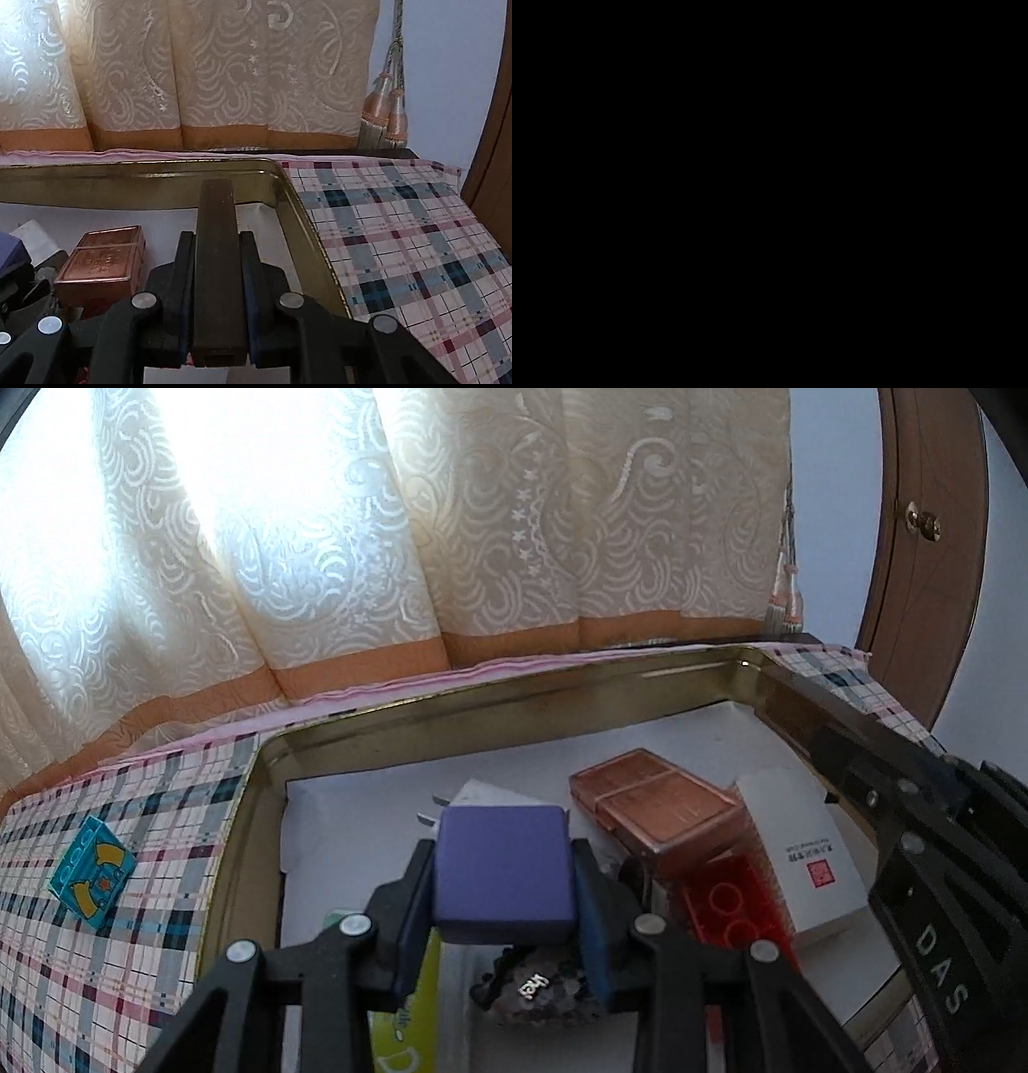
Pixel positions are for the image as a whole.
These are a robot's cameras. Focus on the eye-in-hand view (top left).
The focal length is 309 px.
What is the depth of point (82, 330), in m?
0.068
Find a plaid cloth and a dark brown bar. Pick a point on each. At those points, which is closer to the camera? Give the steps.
Plaid cloth: at (436, 257), depth ≈ 19.3 cm
Dark brown bar: at (215, 267), depth ≈ 9.8 cm
Depths: 9.8 < 19.3
Answer: dark brown bar
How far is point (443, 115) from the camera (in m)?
0.386
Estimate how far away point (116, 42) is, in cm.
27.5
